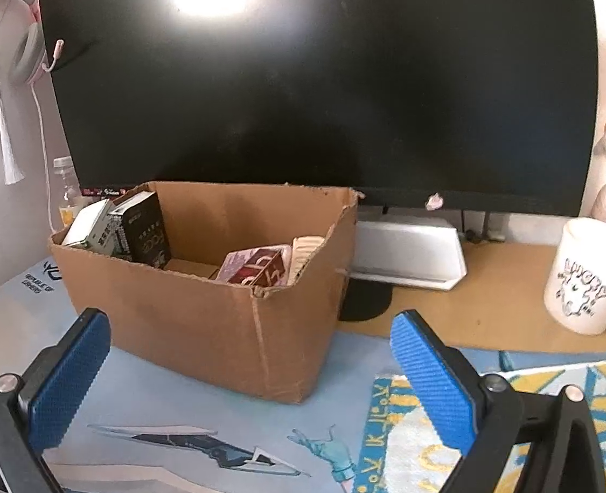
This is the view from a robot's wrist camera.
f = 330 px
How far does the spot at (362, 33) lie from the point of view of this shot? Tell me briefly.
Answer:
Maybe 8.7 inches.
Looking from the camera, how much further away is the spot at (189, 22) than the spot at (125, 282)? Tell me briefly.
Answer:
1.8 inches farther.
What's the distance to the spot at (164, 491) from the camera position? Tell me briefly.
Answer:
Around 5.8 inches.
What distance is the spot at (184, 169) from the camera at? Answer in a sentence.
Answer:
The camera is 12.9 inches from the spot at (184, 169).
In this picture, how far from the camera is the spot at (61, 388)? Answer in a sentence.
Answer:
That's 2.5 inches.
